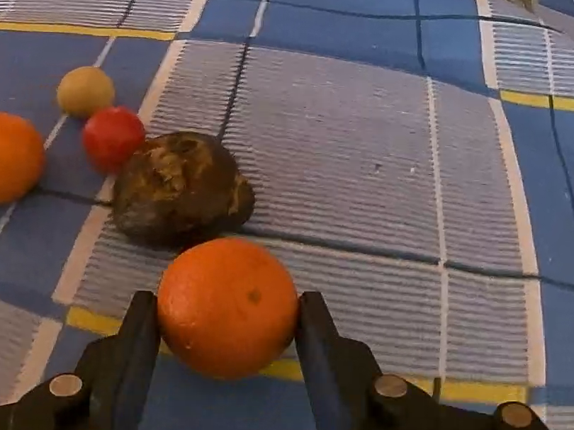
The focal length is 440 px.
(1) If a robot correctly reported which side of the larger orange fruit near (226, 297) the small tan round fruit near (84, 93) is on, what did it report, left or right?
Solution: left
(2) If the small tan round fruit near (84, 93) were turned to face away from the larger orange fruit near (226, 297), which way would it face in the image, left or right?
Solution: left
